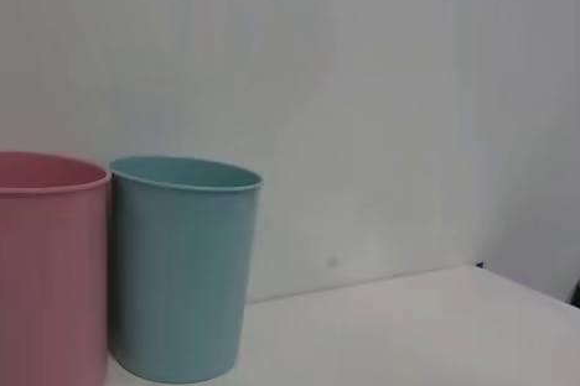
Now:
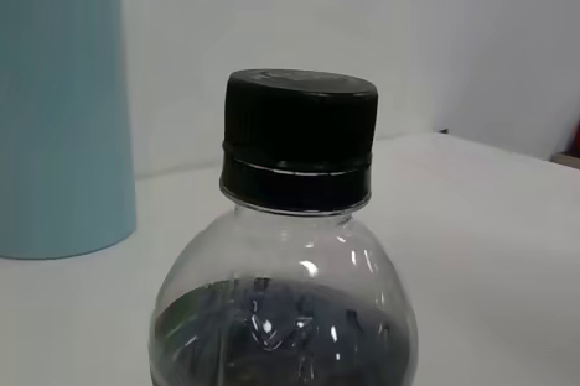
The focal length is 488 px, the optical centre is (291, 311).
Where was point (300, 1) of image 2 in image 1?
[372, 176]
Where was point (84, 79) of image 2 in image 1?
[230, 266]
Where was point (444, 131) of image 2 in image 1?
[480, 265]
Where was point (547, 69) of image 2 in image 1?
[573, 214]
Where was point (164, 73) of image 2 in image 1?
[265, 230]
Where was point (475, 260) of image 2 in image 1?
out of view
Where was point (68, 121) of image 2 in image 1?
[214, 293]
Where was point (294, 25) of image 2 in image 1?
[365, 193]
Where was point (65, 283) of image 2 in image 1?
out of view
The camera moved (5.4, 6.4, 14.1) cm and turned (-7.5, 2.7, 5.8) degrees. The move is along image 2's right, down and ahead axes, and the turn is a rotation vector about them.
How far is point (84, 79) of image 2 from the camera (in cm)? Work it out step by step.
Same point in image 1: (230, 266)
Lens distortion: small
Corrected for the turn = (230, 266) rotated by (7.5, -2.7, -5.8) degrees = (197, 208)
Shift in y = 208 - 79 = 129 px
Pixels from centre = 208 - 311 = -103 px
Depth = (focal length × move down - pixels from centre × move ahead) / shift = (488 × 6.4 - (-103) × 14.1) / 129 = (3123.2 - (-1452.3)) / 129 = 4575.5 / 129 = 35.5 cm
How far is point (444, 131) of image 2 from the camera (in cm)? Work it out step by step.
Same point in image 1: (480, 265)
Lens distortion: small
Corrected for the turn = (480, 265) rotated by (7.5, -2.7, -5.8) degrees = (449, 183)
Shift in y = 183 - 131 = 52 px
Pixels from centre = 183 - 311 = -128 px
Depth = (focal length × move down - pixels from centre × move ahead) / shift = (488 × 6.4 - (-128) × 14.1) / 52 = (3123.2 - (-1804.8)) / 52 = 4928 / 52 = 94.8 cm
